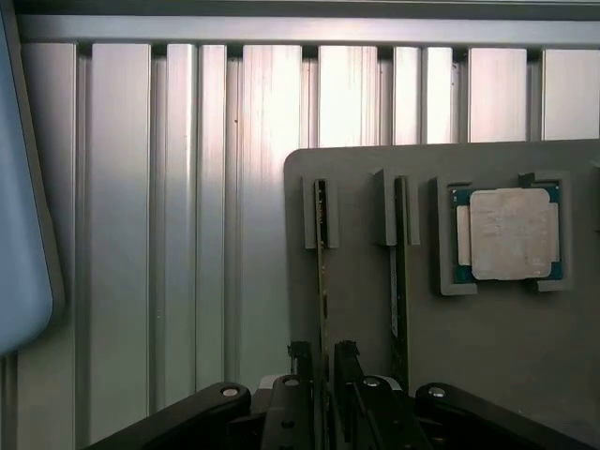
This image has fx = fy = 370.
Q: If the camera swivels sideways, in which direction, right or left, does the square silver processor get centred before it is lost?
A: right
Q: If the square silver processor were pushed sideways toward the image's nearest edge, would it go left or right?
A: right
